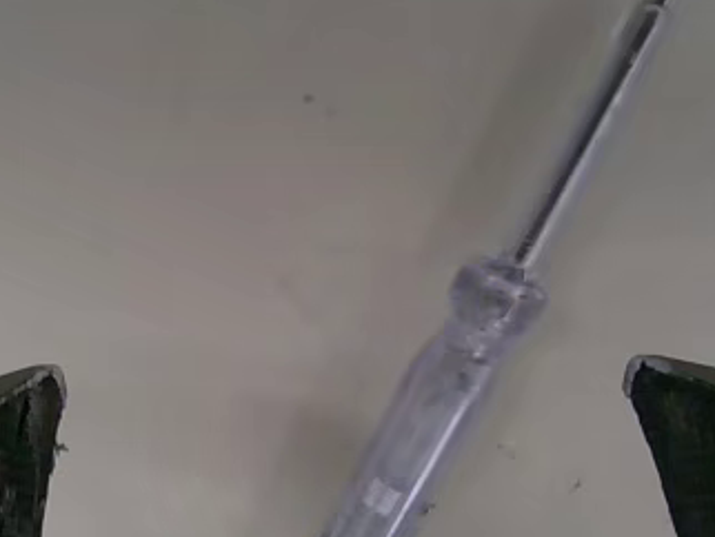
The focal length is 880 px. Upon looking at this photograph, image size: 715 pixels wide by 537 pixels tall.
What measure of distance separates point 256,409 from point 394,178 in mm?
45

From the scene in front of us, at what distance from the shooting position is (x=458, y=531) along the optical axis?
0.144 meters

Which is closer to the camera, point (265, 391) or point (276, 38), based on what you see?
point (276, 38)

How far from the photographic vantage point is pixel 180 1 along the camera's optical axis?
0.111 meters

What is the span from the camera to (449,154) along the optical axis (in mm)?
118

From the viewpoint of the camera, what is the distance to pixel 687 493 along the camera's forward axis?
9.6 cm

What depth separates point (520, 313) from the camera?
0.414ft

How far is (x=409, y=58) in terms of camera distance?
113 millimetres

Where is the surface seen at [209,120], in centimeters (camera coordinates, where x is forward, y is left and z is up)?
(11.8, 2.0, 2.0)

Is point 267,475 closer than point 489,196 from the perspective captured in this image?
No

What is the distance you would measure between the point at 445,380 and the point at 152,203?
0.051m

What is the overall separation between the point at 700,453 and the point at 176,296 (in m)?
0.075

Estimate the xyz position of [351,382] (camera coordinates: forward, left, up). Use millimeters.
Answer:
(134, 1, -18)

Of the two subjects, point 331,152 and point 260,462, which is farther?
point 260,462

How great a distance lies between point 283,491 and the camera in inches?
5.70

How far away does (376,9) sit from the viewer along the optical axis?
0.363ft

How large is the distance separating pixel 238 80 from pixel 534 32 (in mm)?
38

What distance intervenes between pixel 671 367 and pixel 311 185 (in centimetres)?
5.1

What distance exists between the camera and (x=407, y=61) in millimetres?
113

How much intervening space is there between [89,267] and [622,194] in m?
0.076

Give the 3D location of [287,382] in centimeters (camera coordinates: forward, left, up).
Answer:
(13.6, 1.1, -1.8)
